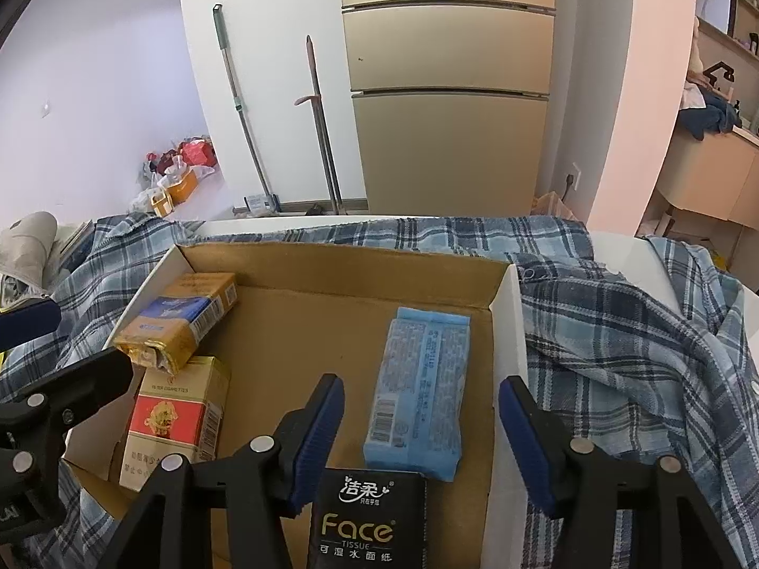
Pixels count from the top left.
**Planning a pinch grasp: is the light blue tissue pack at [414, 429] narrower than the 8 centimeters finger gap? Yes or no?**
Yes

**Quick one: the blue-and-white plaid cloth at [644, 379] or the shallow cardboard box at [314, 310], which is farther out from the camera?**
The shallow cardboard box

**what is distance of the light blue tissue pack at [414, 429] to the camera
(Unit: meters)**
0.130 meters

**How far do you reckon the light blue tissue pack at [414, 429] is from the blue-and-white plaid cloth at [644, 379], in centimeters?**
13.4 centimeters

